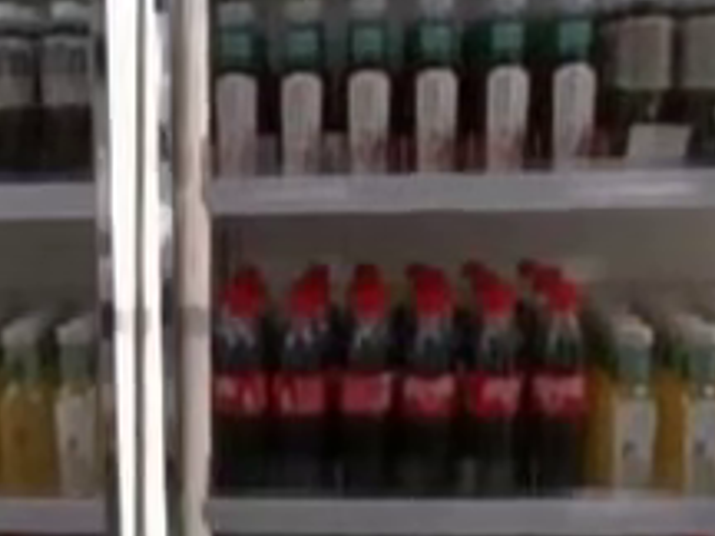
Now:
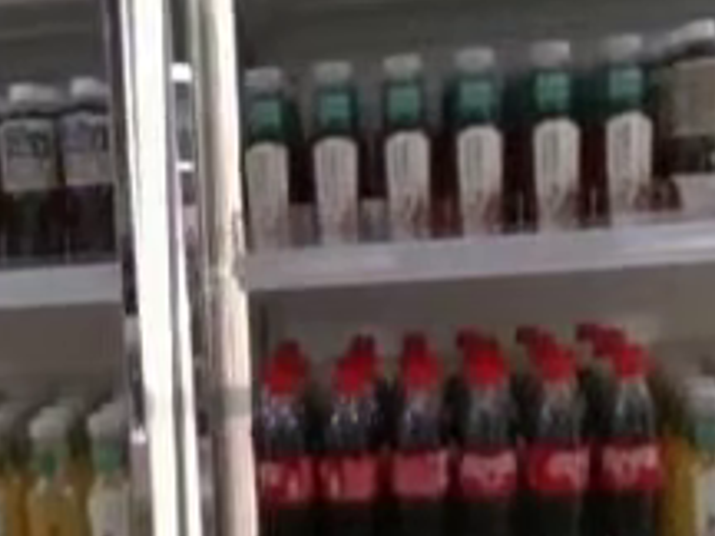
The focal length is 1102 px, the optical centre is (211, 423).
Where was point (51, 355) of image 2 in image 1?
[22, 267]
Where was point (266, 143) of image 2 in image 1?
[236, 74]
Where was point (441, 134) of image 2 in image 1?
[402, 74]
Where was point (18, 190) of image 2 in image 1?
out of view
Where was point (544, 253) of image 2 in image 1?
[491, 192]
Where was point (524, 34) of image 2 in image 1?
out of view
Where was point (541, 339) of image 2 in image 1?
[484, 273]
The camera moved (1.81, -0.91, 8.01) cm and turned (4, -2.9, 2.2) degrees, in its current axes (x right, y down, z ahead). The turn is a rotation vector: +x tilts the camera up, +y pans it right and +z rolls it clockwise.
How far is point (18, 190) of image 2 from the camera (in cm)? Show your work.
Same point in image 1: out of view, so can't triangulate
Estimated depth ≈ 120.3 cm
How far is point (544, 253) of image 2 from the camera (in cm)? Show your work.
Same point in image 1: (491, 192)
Lens distortion: small
Without the rotation = (491, 192) rotated by (-4, 2.9, -2.2) degrees = (540, 257)
Shift in x = 540 - 544 = -4 px, too small to triangulate
Estimated depth ≈ 108.2 cm
